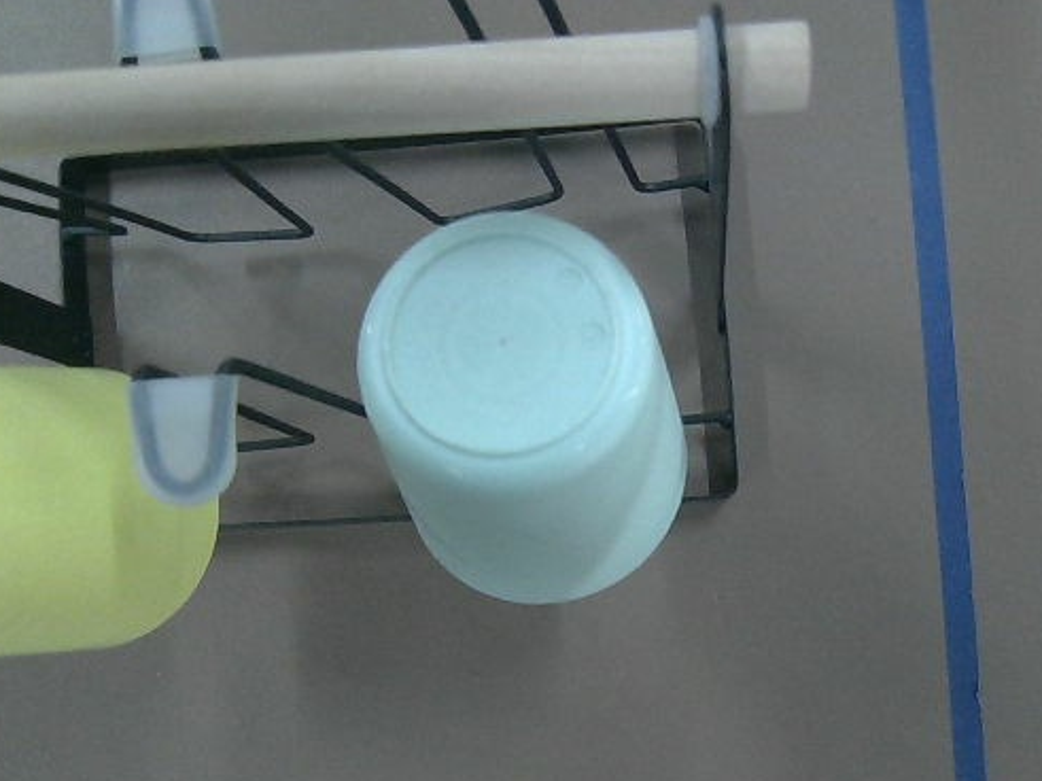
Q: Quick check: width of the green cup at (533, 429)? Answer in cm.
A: 5.8 centimeters
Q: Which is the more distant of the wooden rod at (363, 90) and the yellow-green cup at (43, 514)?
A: The yellow-green cup
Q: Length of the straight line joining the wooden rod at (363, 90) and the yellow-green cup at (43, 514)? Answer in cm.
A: 11.1 centimeters
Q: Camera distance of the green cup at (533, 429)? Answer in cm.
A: 18.5 centimeters
